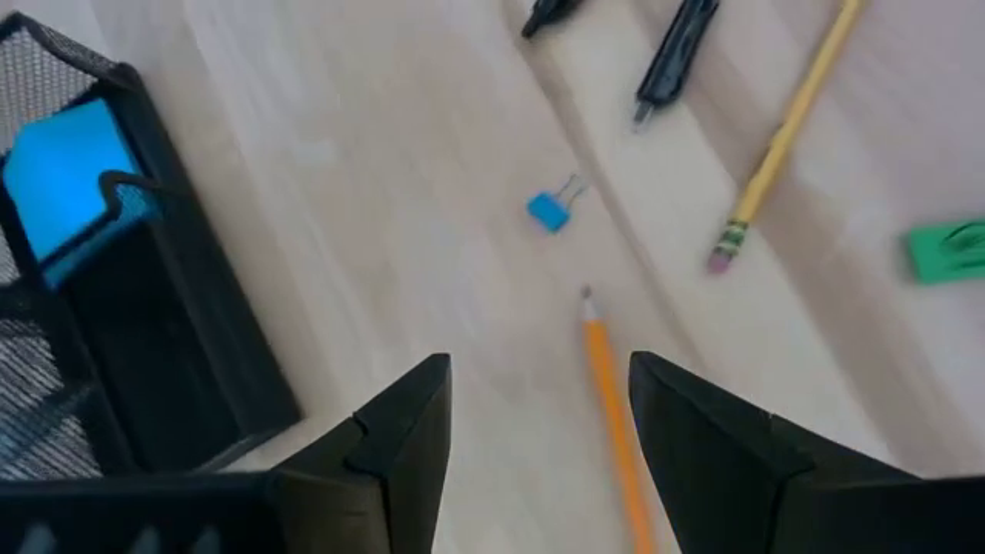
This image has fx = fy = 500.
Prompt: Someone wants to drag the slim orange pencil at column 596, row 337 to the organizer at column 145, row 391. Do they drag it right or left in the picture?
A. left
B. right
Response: A

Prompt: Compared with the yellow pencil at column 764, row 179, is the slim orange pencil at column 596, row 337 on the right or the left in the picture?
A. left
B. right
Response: A

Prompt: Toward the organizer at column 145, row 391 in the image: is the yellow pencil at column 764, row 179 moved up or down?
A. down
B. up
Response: A

